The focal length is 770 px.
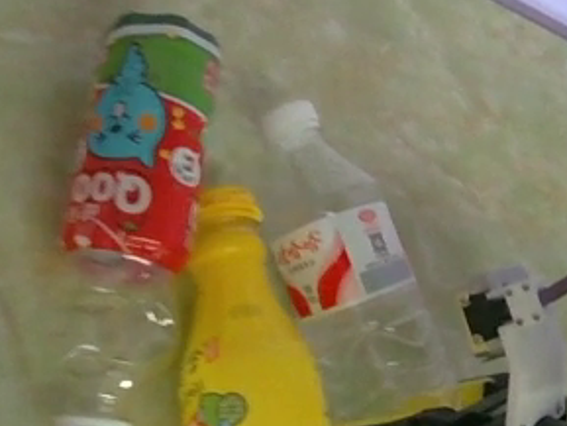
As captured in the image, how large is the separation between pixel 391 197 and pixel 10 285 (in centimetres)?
27.4

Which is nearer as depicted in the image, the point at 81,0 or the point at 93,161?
the point at 93,161

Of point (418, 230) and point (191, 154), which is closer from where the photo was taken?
point (191, 154)

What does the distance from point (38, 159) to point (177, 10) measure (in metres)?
0.145

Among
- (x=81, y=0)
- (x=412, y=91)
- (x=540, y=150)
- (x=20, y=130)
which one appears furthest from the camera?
(x=540, y=150)

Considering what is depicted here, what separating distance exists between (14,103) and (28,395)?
0.468 feet

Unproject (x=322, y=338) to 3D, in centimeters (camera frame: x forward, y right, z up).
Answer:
(42.6, 2.2, -6.8)

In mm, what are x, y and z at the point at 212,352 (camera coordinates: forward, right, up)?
(373, -33, -65)

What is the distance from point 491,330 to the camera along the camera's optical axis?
14.24 inches

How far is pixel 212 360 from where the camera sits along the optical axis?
37.2cm

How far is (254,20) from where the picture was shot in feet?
1.699

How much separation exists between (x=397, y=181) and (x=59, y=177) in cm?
25.2

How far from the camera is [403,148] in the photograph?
568 millimetres

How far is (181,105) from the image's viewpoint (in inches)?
14.46

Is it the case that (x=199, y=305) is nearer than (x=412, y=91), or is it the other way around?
(x=199, y=305)

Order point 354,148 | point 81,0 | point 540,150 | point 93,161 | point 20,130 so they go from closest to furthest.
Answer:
point 93,161 → point 20,130 → point 81,0 → point 354,148 → point 540,150

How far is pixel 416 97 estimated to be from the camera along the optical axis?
1.971ft

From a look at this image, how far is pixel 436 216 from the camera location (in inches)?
22.28

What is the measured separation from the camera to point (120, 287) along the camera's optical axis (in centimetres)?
39.0

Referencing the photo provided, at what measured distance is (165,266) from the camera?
0.356m

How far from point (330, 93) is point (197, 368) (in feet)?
0.792

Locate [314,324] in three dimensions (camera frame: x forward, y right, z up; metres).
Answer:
(0.423, 0.018, -0.060)

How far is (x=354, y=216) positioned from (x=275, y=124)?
101 mm
